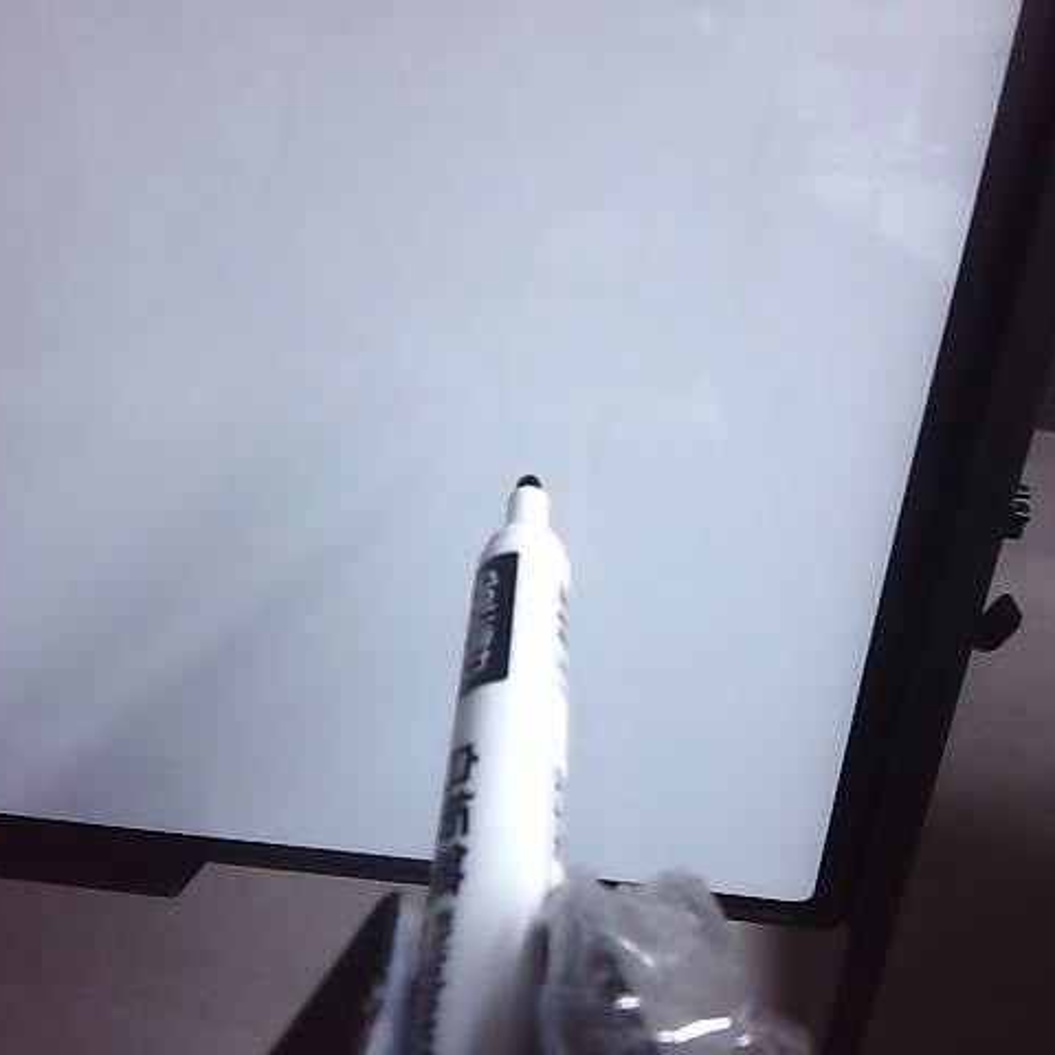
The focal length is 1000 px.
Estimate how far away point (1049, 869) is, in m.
1.414
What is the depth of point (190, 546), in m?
0.446
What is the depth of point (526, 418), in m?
0.411
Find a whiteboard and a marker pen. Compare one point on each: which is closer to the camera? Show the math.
Whiteboard: at (249, 284), depth: about 39.6 cm
Marker pen: at (497, 825), depth: about 10.4 cm
Depths: 10.4 < 39.6
Closer to the camera: marker pen
